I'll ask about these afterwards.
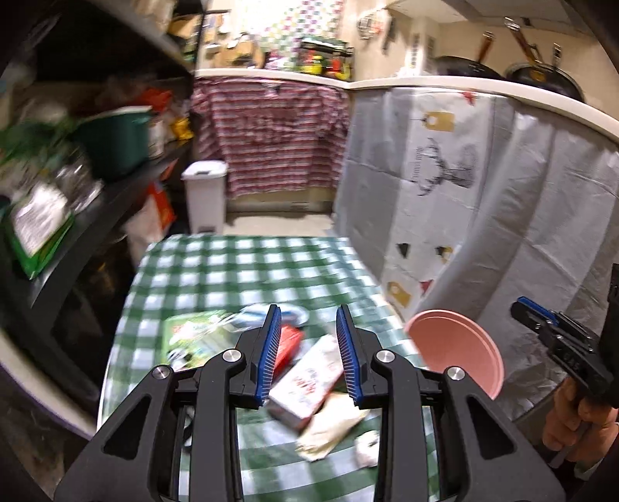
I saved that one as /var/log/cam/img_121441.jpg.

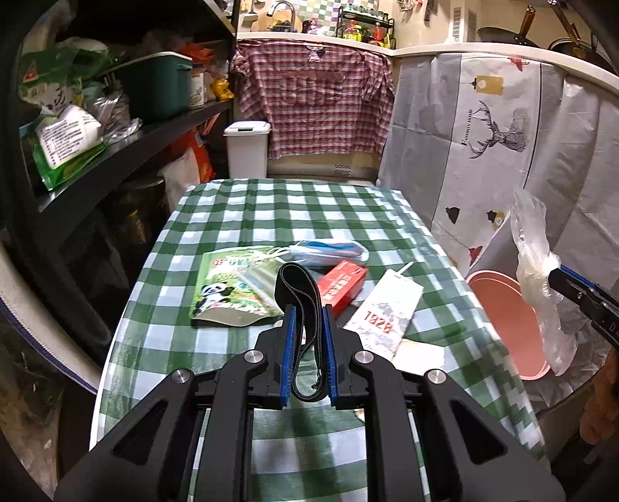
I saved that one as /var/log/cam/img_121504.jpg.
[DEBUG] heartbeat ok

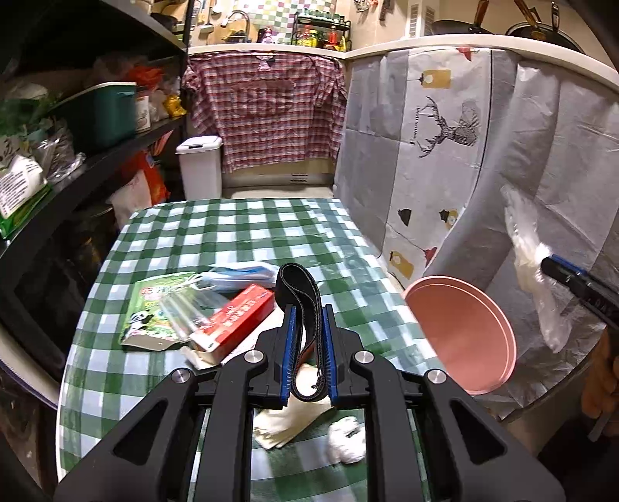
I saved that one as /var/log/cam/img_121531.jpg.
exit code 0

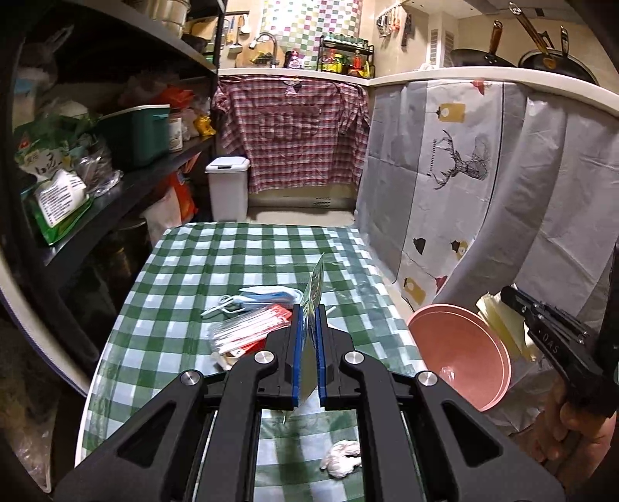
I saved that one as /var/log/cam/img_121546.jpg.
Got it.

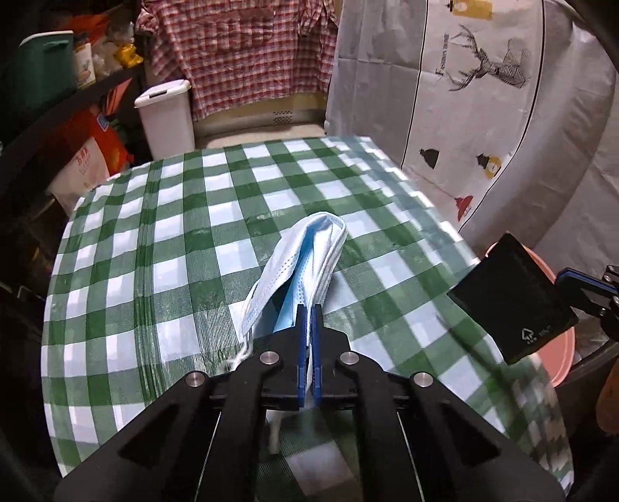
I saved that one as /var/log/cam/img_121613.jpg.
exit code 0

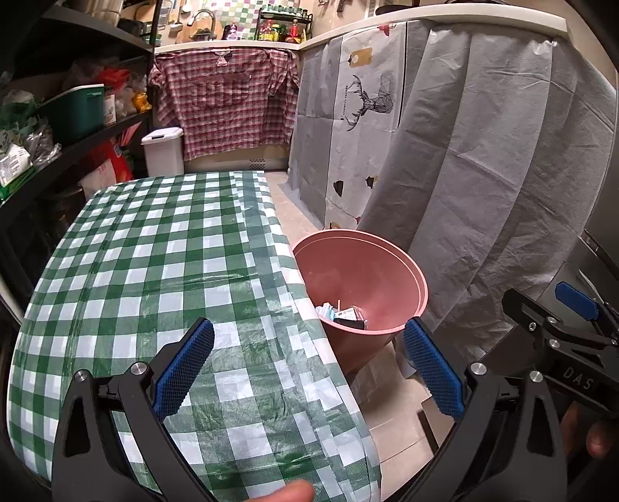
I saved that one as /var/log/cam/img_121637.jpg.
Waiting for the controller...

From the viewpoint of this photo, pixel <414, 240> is twenty inches away.
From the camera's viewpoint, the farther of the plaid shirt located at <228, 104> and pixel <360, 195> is the plaid shirt located at <228, 104>.
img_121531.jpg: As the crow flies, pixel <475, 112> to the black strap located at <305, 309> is twenty-four inches.
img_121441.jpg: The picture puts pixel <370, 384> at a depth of three inches.
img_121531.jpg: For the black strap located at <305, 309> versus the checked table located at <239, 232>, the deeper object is the checked table.
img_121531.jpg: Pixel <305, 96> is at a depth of forty inches.
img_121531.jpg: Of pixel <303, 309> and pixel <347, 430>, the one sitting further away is pixel <347, 430>.
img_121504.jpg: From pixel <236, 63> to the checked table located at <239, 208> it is thirty-six inches.
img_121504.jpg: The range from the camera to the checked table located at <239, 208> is sixteen inches.
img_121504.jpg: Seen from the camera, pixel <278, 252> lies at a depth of twelve inches.
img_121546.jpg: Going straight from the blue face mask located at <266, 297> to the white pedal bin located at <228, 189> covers thirty-three inches.
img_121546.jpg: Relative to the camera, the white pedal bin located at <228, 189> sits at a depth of forty-one inches.
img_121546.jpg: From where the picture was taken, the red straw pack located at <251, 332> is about eleven inches away.
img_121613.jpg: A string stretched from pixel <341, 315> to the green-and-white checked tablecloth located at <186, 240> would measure six inches.
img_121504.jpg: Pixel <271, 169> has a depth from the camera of fifty inches.
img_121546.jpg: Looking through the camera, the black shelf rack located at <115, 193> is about thirteen inches away.
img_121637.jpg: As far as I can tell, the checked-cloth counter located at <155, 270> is eleven inches from the camera.
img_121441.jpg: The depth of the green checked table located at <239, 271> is eighteen inches.
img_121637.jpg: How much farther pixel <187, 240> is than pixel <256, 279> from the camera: two inches.
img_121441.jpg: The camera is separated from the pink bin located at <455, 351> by eighteen inches.
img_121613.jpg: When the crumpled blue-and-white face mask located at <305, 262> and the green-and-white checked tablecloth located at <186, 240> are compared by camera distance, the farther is the green-and-white checked tablecloth.
